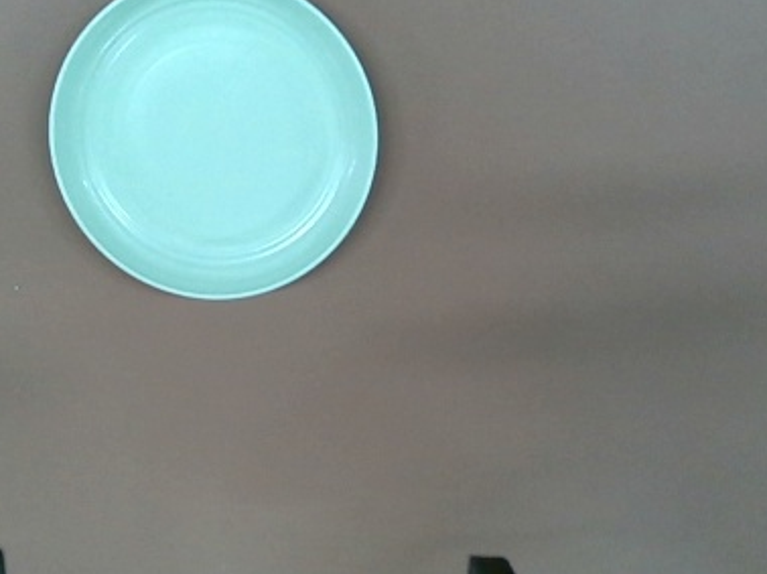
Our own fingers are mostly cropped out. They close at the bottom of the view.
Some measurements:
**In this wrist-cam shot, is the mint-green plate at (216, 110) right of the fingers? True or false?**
false

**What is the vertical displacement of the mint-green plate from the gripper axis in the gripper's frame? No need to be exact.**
131 mm up

